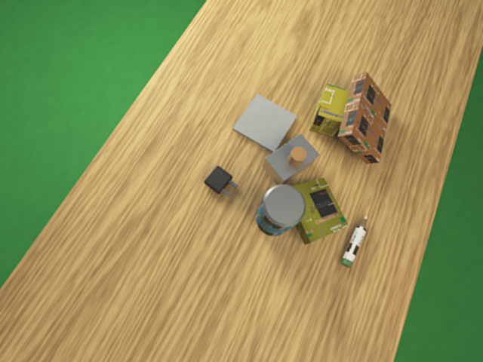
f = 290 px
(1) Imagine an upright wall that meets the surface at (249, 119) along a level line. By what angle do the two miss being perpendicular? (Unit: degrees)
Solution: 0
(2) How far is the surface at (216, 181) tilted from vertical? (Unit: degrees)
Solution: 90
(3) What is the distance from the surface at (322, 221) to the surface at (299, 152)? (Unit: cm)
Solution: 13
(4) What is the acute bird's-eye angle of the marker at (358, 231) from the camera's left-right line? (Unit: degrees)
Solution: 61
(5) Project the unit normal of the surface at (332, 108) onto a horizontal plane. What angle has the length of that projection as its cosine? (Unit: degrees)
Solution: 90
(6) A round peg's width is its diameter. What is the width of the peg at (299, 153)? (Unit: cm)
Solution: 3
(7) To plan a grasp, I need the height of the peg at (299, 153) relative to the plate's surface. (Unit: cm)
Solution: 3
